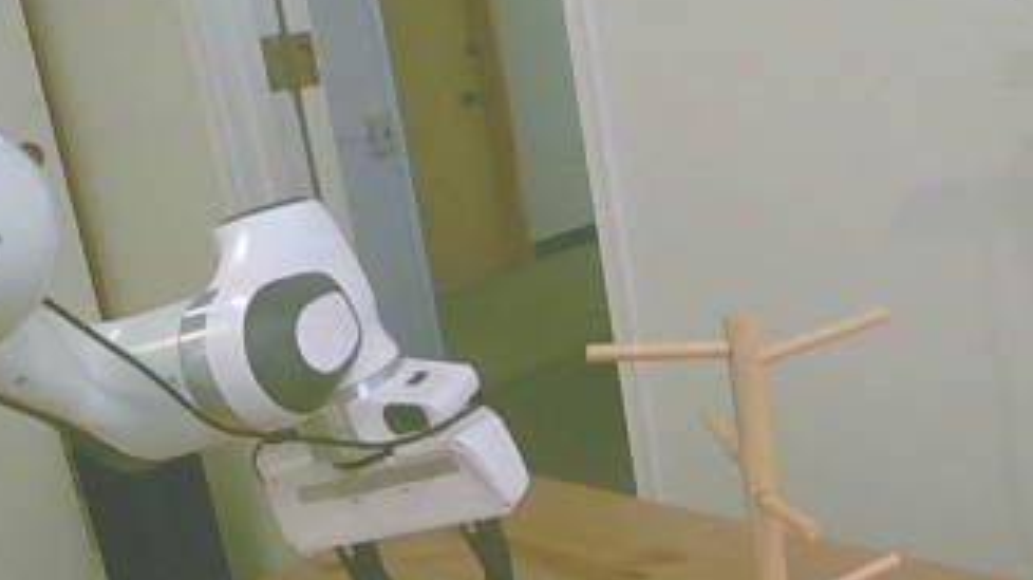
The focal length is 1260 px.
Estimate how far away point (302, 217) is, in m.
0.828
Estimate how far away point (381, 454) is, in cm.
87.7
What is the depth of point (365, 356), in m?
0.855
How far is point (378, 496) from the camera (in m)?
0.901
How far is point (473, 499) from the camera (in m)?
0.880
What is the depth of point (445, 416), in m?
0.844
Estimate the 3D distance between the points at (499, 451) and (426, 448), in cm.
5.0
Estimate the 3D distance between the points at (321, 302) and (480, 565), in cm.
23.9
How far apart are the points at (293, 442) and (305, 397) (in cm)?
16.9
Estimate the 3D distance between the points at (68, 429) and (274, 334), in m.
0.144
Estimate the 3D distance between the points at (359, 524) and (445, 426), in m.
0.128
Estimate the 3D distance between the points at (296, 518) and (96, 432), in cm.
19.1
